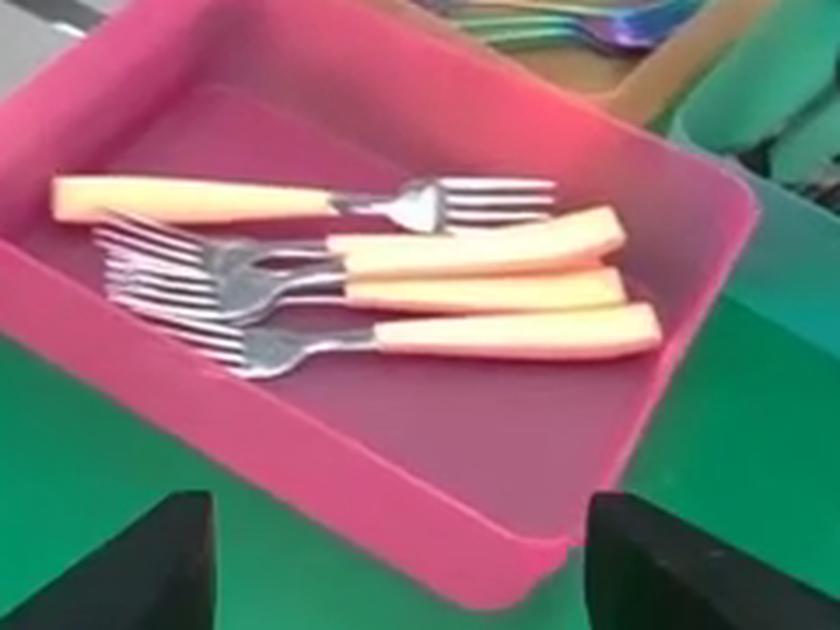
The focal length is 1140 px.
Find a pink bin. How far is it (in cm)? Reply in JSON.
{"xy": [243, 78], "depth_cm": 52.3}
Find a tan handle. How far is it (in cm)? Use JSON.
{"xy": [190, 201], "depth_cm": 46.2}
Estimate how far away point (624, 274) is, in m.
0.465
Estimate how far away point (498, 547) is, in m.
0.336
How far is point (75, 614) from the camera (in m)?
0.079
